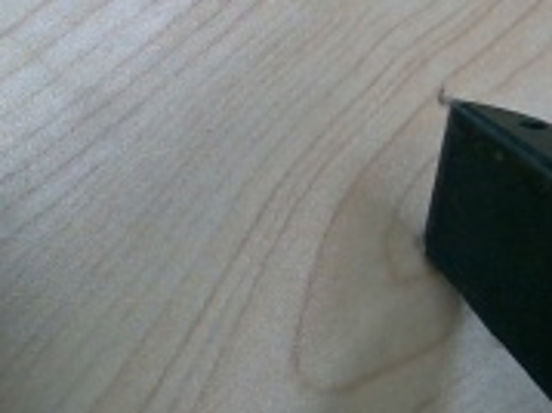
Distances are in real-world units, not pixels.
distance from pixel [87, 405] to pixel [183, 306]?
About 2.0 cm.
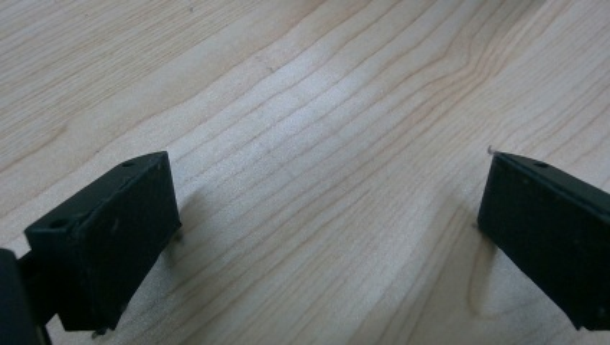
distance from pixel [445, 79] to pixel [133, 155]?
About 11.5 cm.
